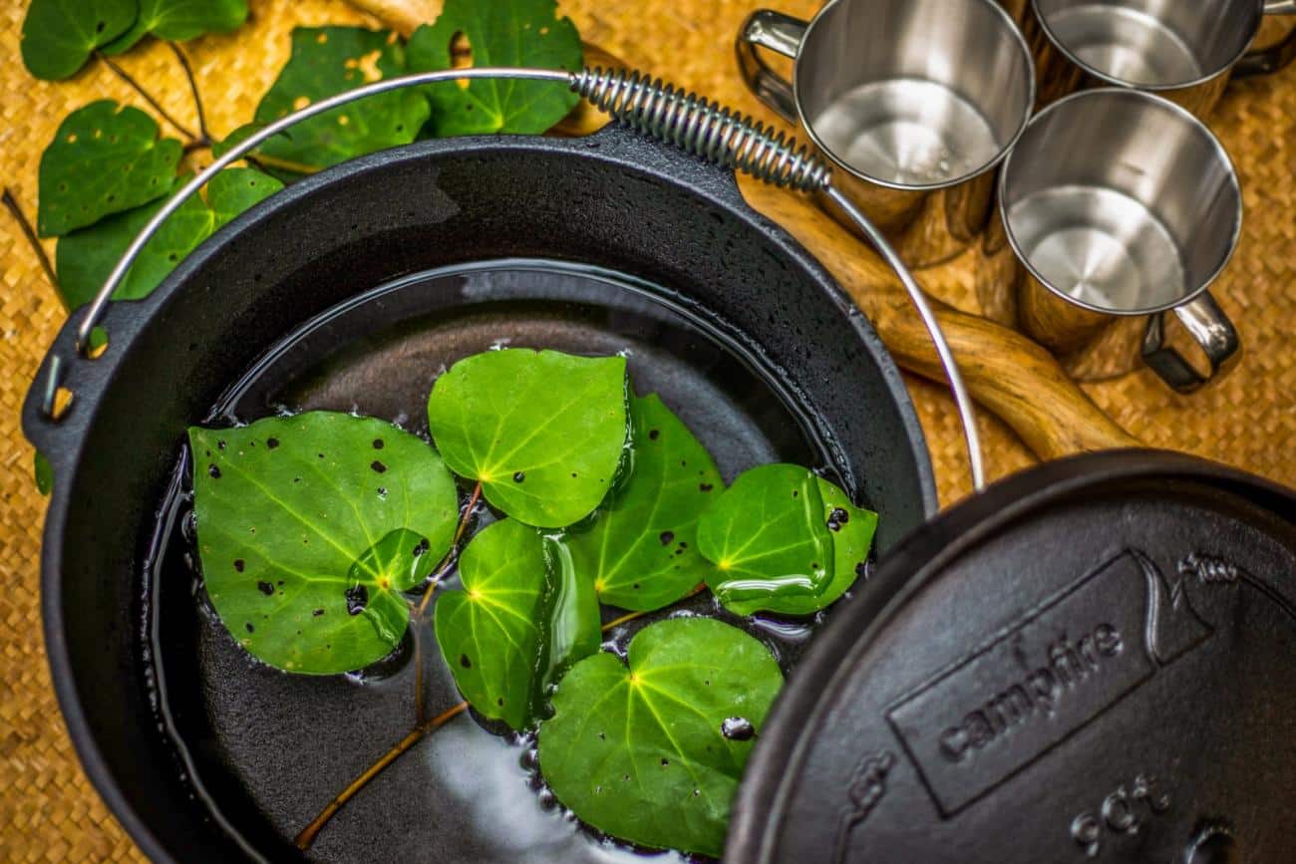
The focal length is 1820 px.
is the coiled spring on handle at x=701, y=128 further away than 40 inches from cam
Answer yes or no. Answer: no
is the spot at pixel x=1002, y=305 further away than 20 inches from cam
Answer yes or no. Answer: yes
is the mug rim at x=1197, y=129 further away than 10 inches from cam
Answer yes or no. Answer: yes
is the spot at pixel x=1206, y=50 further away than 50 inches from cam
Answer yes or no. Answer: no
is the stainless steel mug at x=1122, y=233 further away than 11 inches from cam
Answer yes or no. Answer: yes
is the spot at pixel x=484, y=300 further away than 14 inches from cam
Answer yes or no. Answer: yes
